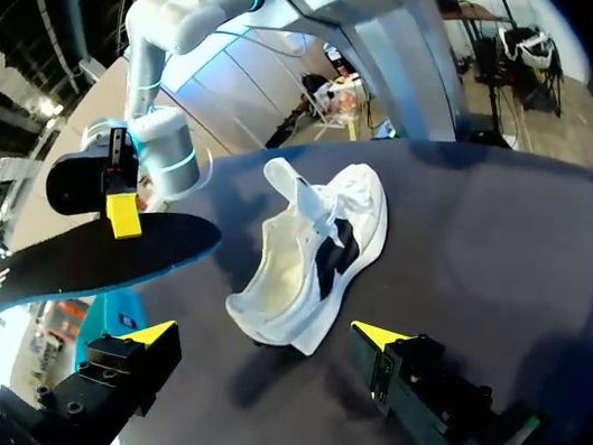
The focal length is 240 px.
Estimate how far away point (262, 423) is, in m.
0.247
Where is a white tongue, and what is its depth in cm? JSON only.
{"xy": [285, 185], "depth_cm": 26.4}
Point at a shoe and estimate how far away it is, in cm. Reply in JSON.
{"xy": [330, 231], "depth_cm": 26.2}
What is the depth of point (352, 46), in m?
0.500
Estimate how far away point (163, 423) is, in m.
0.340
